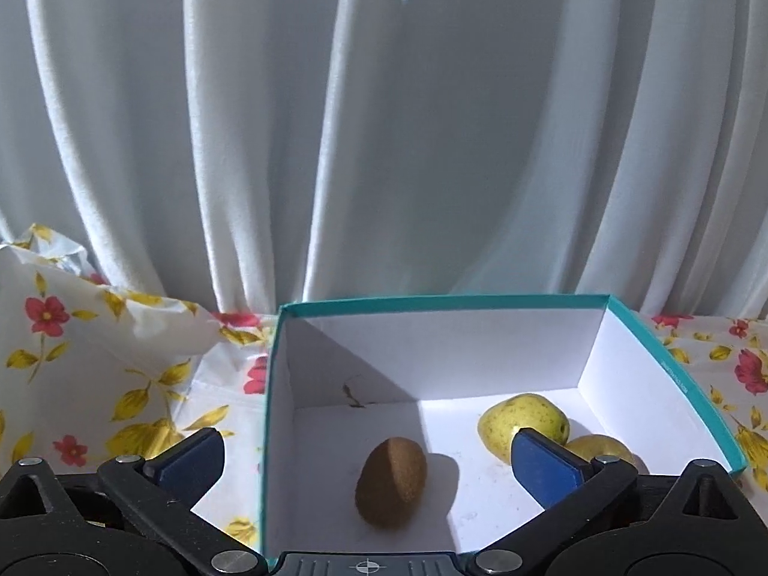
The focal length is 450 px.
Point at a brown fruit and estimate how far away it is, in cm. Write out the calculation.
Pixel: (389, 488)
Endpoints: (361, 472), (422, 493)
Apparent span = sqrt((422 - 361)^2 + (493 - 472)^2) = 65 px
True span: about 4.4 cm
Distance from the camera = focal length * true span / apparent span = 450 * 4.4 / 65 = 30.5 cm
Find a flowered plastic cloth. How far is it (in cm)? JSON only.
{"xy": [20, 356], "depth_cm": 29.5}
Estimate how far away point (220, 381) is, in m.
0.411
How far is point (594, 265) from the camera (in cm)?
50.6
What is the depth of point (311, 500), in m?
0.311
